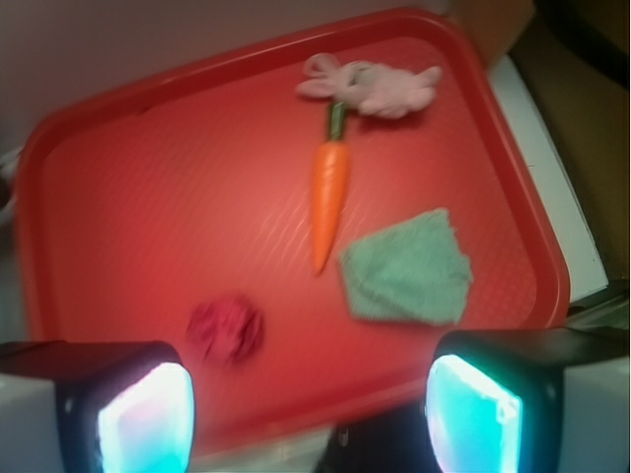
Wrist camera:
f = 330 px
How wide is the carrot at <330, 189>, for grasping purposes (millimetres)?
28 mm
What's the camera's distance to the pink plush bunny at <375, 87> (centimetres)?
24.4 cm
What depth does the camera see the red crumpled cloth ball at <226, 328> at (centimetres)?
21.7 cm
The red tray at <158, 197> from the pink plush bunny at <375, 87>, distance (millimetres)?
194 mm
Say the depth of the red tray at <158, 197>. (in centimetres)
26.8 cm
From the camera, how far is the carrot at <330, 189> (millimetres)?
243 mm
